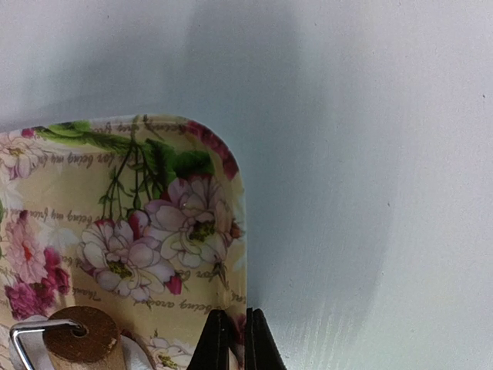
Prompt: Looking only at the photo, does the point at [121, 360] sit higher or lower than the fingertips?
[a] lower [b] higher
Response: a

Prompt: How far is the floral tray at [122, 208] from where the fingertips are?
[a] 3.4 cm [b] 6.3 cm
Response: b

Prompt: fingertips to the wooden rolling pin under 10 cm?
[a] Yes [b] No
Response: a

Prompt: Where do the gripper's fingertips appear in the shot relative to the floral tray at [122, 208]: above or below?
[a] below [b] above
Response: a

